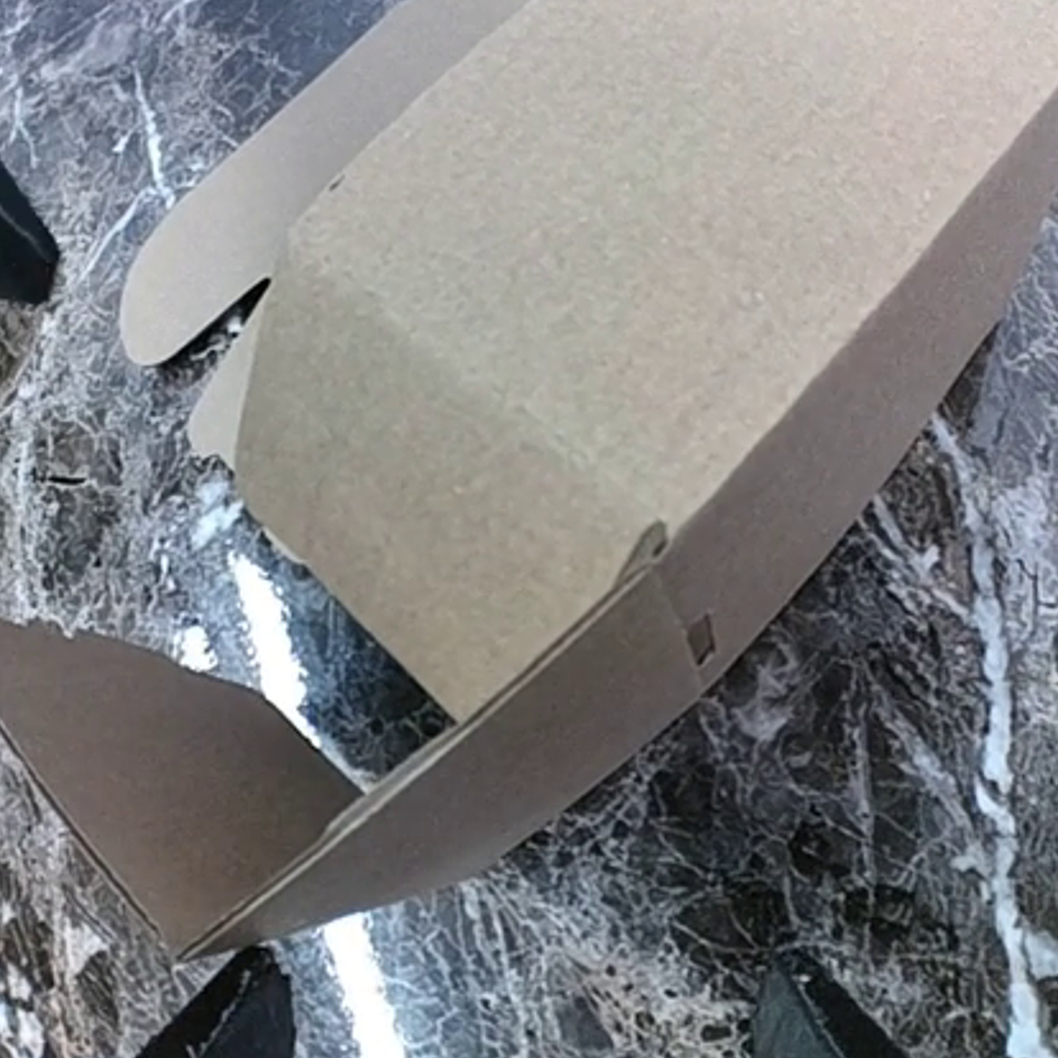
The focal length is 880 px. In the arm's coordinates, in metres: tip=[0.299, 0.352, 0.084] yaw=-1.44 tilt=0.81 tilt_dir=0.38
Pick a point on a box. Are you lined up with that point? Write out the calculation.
Box: at (635, 256)
Where the gripper would land, going straight down: (620, 935)
Offset right in the picture ≈ 0.021 m
Offset up in the picture ≈ 0.072 m
Picture right, in the arm's axes = (cos(yaw), sin(yaw)) = (cos(-1.44), sin(-1.44)) = (0.130, -0.991)
Picture up, in the arm's axes = (-sin(yaw), cos(yaw)) = (0.991, 0.130)
Move = offset right · picture right + offset up · picture up = 0.021 · (0.130, -0.991) + 0.072 · (0.991, 0.130) = (0.074, -0.011) m
Goal = tip + move = (0.299, 0.352) + (0.074, -0.011) = (0.373, 0.341) m
Length of the move = √(0.074² + (-0.011)²) = 0.075 m
Lined up (within 0.02 m)? 0.075 ≥ 0.02, so no
